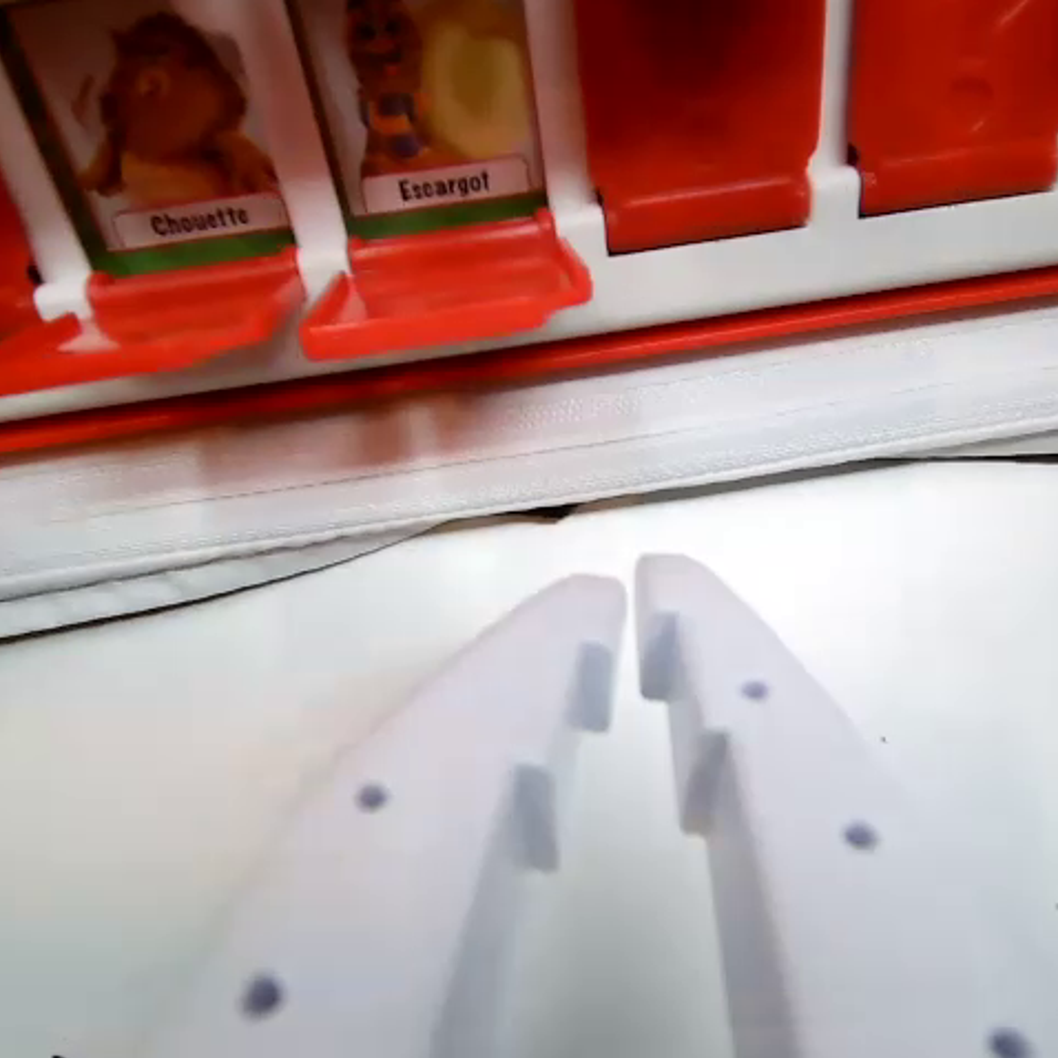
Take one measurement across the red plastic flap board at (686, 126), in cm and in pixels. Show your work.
True size ≈ 2.8 cm
Edge pixels: (587, 126), (817, 126)
Size in pixels = 817 − 587 = 230 px
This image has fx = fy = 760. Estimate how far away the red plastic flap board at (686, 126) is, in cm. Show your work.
Depth = focal length × true size / size in pixels = 760 × 2.8 / 230 = 9.3 cm
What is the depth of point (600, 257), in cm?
9.8
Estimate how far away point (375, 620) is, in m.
0.117
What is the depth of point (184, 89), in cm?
9.1
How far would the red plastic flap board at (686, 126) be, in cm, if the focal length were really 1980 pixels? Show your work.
Depth = focal length × true size / size in pixels = 1980 × 2.8 / 230 = 24.1 cm
